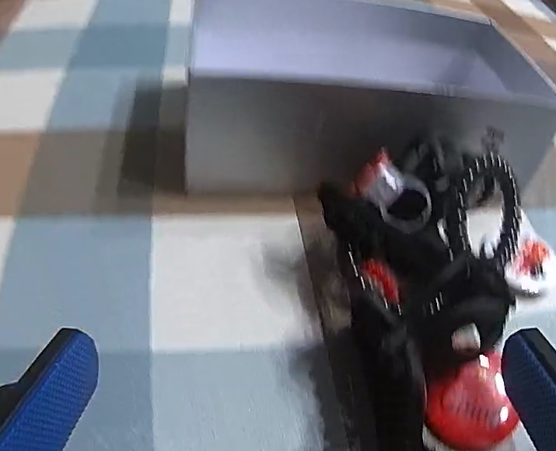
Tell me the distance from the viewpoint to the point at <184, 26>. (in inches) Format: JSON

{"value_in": 12.7}

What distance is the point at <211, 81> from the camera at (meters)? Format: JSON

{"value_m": 0.170}

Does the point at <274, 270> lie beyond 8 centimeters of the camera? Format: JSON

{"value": true}

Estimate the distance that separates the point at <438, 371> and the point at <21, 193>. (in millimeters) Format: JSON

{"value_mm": 191}

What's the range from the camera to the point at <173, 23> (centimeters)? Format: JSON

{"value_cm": 32.5}

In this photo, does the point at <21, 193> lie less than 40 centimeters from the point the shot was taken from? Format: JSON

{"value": true}

